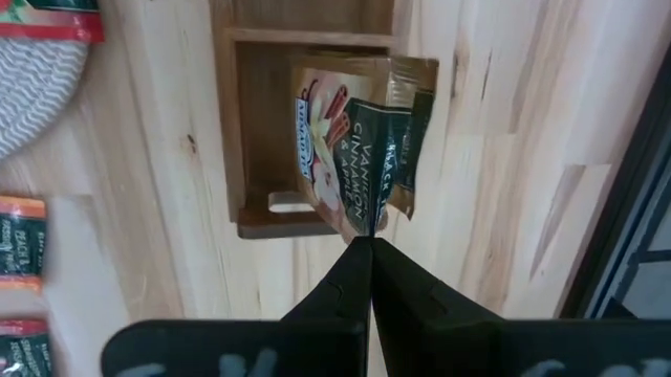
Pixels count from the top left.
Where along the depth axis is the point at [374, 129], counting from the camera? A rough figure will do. approximately 97mm
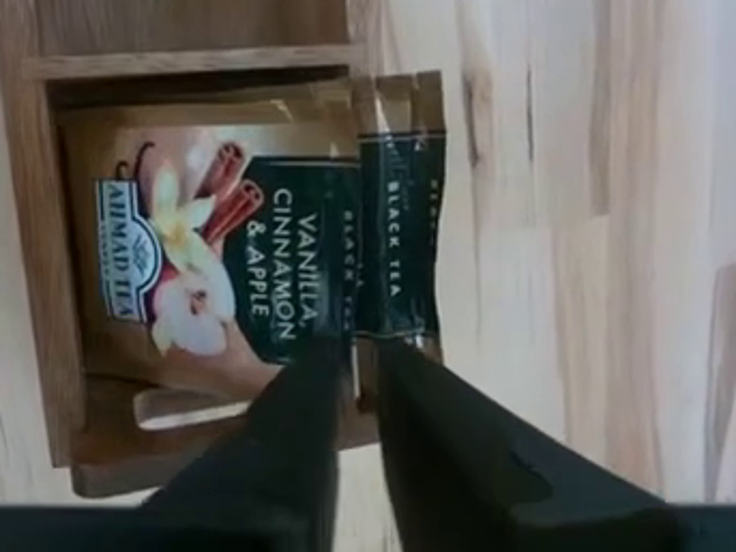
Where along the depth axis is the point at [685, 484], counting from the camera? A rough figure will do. approximately 288mm
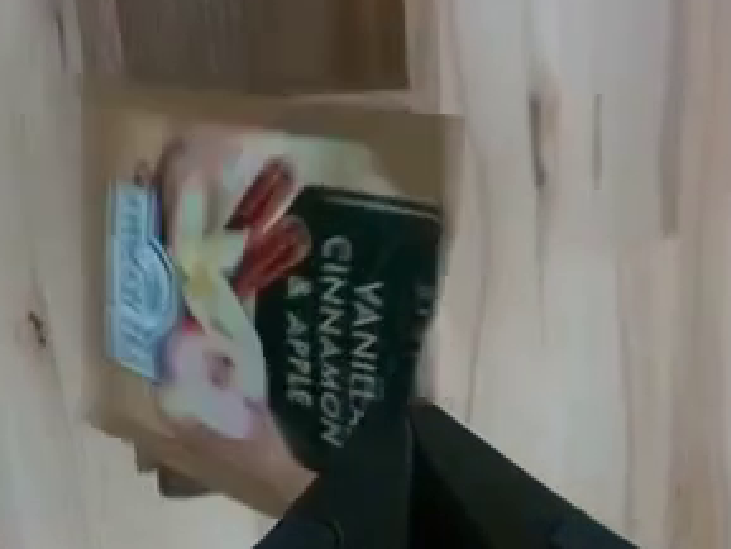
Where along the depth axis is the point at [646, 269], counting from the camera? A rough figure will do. approximately 279mm
